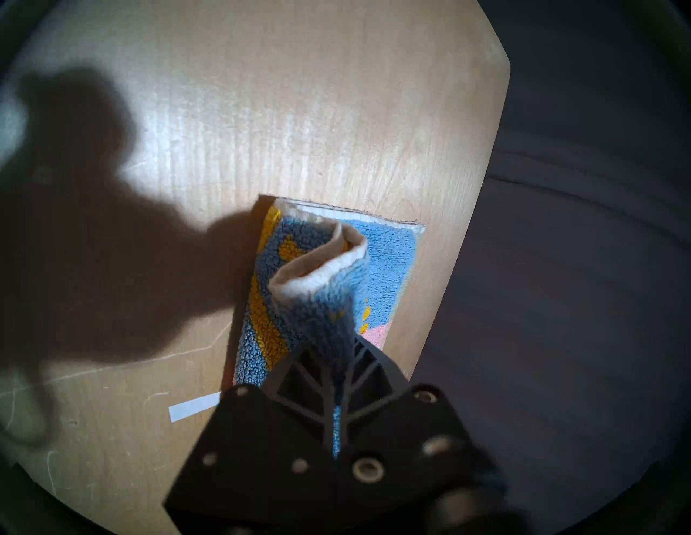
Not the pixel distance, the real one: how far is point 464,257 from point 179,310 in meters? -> 0.924
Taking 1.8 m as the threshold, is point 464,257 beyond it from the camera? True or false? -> False
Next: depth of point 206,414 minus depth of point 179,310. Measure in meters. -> 0.036
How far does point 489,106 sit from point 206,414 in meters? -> 0.417
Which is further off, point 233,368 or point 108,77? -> point 233,368
